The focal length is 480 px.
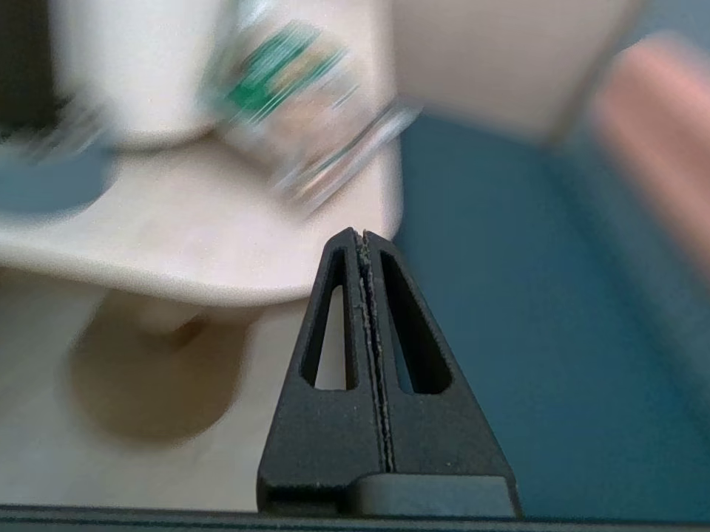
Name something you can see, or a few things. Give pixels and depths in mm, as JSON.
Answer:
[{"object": "cup", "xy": [7, 62], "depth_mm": 280}]

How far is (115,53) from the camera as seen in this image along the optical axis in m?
0.352

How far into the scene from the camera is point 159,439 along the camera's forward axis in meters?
1.005

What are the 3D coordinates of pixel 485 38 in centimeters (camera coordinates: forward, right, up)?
(134.7, 35.6, 62.8)

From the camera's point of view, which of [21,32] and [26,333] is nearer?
[21,32]

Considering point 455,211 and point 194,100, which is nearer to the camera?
point 194,100

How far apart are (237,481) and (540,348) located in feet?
2.249

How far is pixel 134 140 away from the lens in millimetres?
400

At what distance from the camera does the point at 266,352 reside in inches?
49.36

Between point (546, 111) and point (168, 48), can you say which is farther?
point (546, 111)

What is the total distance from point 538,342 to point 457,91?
0.930 metres

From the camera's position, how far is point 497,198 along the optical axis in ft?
3.529

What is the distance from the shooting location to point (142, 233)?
13.36 inches

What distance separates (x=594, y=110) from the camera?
4.269 feet

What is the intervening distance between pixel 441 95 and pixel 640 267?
29.38 inches

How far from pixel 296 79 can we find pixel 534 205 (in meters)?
0.802

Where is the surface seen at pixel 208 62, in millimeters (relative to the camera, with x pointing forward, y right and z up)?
(395, -125, 173)

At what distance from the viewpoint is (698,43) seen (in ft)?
3.532
